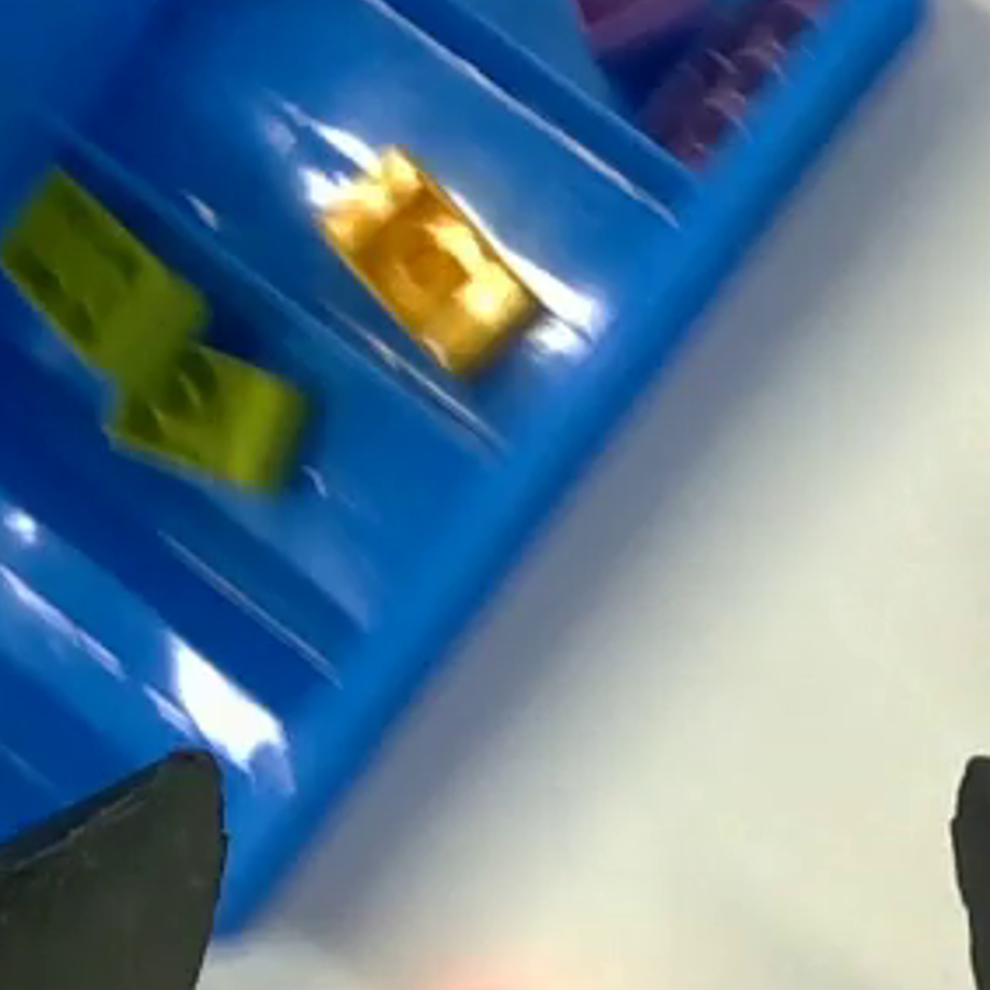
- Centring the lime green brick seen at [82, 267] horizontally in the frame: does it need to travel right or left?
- right
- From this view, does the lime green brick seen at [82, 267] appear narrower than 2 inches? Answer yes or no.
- yes
